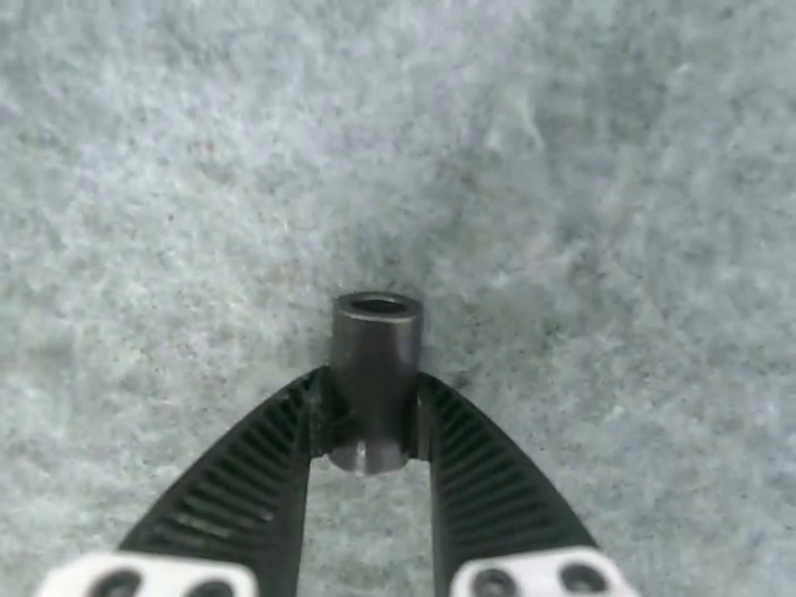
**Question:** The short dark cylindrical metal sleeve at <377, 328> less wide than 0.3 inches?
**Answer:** no

